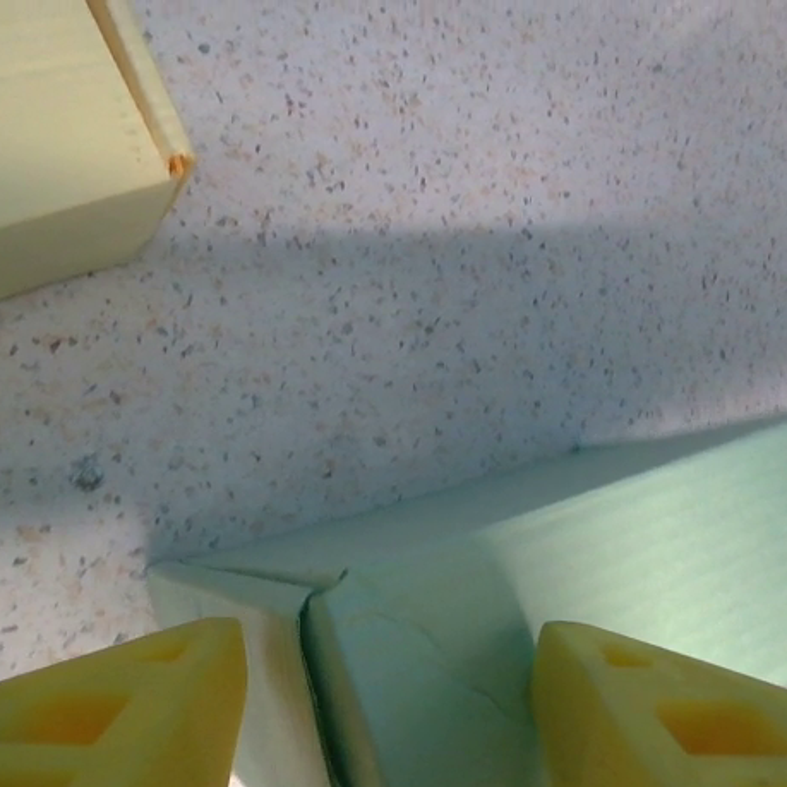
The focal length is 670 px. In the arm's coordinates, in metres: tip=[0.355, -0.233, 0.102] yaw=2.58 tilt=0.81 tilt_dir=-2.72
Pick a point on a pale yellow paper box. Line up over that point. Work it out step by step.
Pale yellow paper box: pixel (14, 153)
Spot straight below the gripper: (391, 655)
Offset right in the image ≈ -0.053 m
Offset up in the image ≈ 0.087 m
Image right, in the arm's axes = (cos(yaw), sin(yaw)) = (cos(2.58), sin(2.58)) = (-0.846, 0.533)
Image up, in the arm's axes = (-sin(yaw), cos(yaw)) = (-0.533, -0.846)
Move = offset right · image right + offset up · image up = -0.053 · (-0.846, 0.533) + 0.087 · (-0.533, -0.846) = (-0.002, -0.102) m
New position = tip + move = (0.355, -0.233) + (-0.002, -0.102) = (0.353, -0.335) m
Distance to move = √((-0.002)² + (-0.102)²) = 0.102 m
Lined up before moving (within 0.02 m)? 0.102 ≥ 0.02, so no
